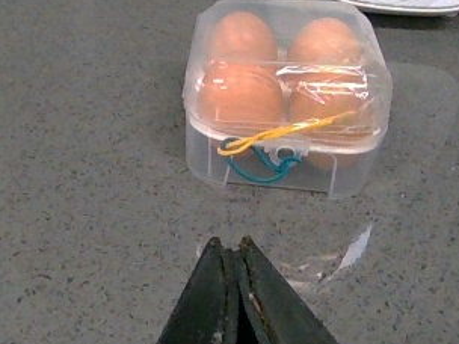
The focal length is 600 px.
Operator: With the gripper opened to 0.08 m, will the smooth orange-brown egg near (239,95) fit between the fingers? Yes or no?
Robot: Yes.
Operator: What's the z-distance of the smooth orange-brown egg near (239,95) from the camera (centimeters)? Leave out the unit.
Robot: 28.4
